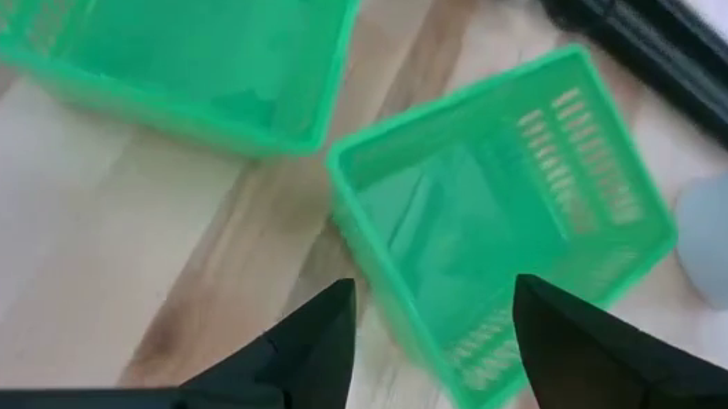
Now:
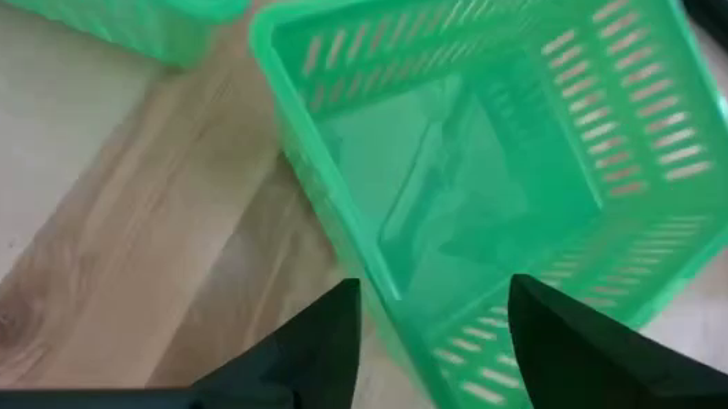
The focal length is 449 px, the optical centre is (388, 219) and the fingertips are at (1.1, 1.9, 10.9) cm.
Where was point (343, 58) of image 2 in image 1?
[378, 155]
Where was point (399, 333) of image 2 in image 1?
[416, 338]
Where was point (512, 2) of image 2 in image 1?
[494, 98]
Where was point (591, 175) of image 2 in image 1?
[558, 217]
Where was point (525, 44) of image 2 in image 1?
[505, 117]
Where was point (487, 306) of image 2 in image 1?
[483, 315]
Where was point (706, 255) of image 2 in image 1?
[638, 275]
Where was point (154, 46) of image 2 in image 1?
[248, 151]
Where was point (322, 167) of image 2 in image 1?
[366, 230]
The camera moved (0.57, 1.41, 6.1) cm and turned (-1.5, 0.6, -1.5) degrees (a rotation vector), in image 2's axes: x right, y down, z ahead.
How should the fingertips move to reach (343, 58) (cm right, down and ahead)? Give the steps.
Same point in image 1: (378, 155)
Lens distortion: small
Without the rotation = (378, 155) rotated by (1.5, -0.6, 1.5) degrees = (375, 143)
Disparity in y = 143 − 58 = 85 px
Pixels from centre = 143 − 219 = -76 px
Depth = (focal length × move down − pixels from centre × move ahead) / disparity = (449 × 1.41 − (-76) × 6.1) / 85 = (633.09 − (-463.6)) / 85 = 1096.69 / 85 = 12.9 cm
Right of the camera = (x − centre x) × depth / focal length = (343 − 388) × 12.9 / 449 = -1.3 cm
Down from the camera = (y − centre y) × depth / focal length = (58 − 219) × 12.9 / 449 = -4.6 cm
Offset = (right, down, depth) − fingertips = (-1.3, -4.6, 12.9) − (1.1, 1.9, 10.9) = (-2.4, -6.5, 2.0) cm
Would closing now pinch that exact spot? no
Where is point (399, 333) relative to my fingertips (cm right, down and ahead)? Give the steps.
Same point in image 1: (416, 338)
Lens distortion: small
Without the rotation = (416, 338) rotated by (1.5, -0.6, 1.5) degrees = (408, 326)
Disparity in x = 408 − 399 = 9 px, too small to triangulate
Depth ≈ 10.7 cm
Right of the camera = (x − centre x) × depth / focal length = (399 − 388) × 10.7 / 449 = 0.3 cm
Down from the camera = (y − centre y) × depth / focal length = (333 − 219) × 10.7 / 449 = 2.7 cm
Offset = (right, down, depth) − fingertips = (0.3, 2.7, 10.7) − (1.1, 1.9, 10.9) = (-0.8, 0.8, -0.2) cm
Would closing now pinch that exact spot? yes
